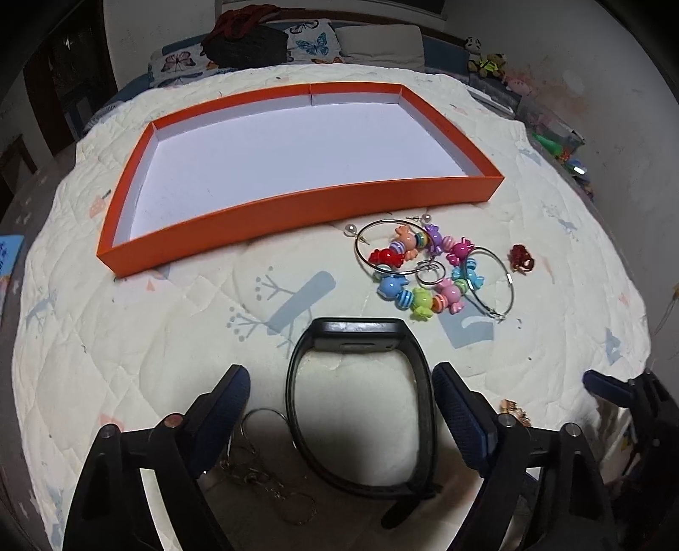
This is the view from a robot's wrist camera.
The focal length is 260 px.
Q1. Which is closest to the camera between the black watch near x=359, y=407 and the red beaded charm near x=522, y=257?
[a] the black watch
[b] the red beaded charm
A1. [a]

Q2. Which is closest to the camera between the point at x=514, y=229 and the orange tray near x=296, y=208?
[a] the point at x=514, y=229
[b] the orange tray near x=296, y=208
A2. [b]

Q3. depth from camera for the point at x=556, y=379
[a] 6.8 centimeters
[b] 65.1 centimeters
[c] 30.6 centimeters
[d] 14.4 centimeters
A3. [d]

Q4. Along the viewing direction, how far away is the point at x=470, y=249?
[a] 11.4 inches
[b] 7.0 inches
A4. [b]

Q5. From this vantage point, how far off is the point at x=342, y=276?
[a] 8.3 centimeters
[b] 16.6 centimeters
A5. [b]

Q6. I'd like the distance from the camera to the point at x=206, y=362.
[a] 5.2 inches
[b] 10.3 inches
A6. [a]

